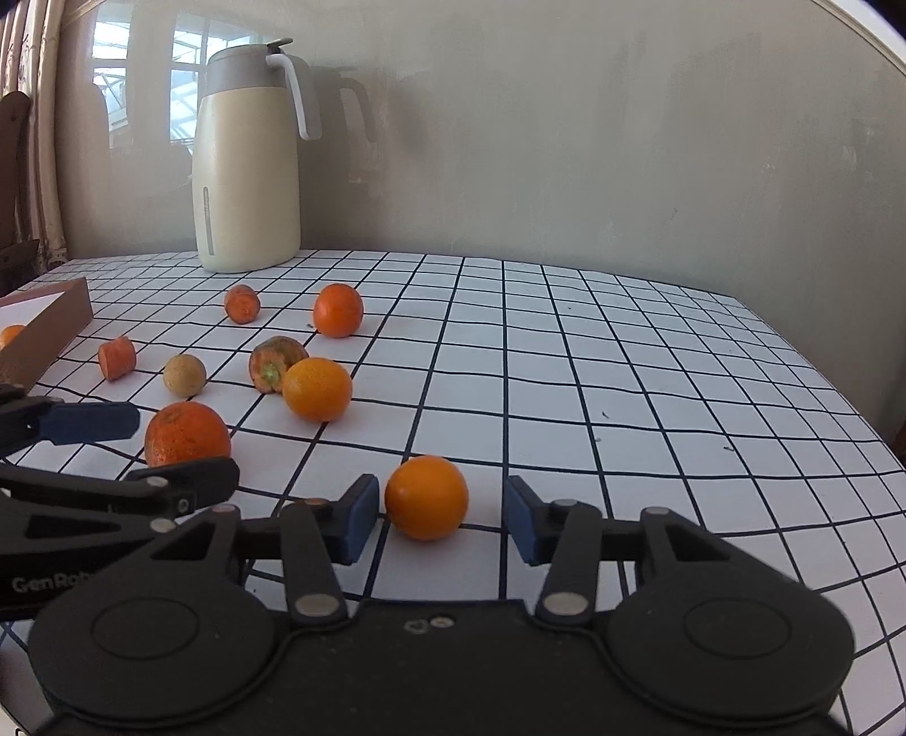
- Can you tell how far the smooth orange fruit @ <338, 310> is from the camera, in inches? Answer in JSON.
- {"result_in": 11.4}
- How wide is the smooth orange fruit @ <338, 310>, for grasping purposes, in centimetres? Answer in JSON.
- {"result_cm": 3.7}
